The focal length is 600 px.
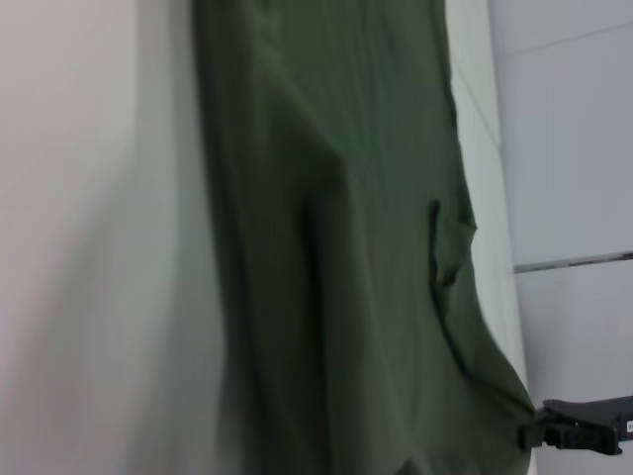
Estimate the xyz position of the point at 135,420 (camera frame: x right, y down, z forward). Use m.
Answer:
(-0.053, 0.055, 0.186)

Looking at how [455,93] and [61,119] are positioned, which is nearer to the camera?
[61,119]

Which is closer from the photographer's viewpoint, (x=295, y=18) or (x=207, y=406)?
(x=207, y=406)

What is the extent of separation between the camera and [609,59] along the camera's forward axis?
3.229 ft

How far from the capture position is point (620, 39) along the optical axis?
0.983 meters

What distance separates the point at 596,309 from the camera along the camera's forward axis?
91.0 cm

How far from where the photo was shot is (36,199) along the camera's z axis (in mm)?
162

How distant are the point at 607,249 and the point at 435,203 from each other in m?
0.516

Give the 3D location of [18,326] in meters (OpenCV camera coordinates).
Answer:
(-0.073, 0.021, 0.153)

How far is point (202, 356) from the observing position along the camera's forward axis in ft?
0.716

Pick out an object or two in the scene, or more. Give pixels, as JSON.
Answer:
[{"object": "shirt", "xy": [336, 248]}]

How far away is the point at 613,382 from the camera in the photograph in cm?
88.2

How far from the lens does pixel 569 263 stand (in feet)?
3.092

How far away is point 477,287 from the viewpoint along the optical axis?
68.5 centimetres

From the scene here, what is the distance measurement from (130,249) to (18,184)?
0.042 m

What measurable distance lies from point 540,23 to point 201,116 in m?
0.981

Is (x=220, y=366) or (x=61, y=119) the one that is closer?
(x=61, y=119)

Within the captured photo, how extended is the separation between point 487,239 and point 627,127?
1.161 feet
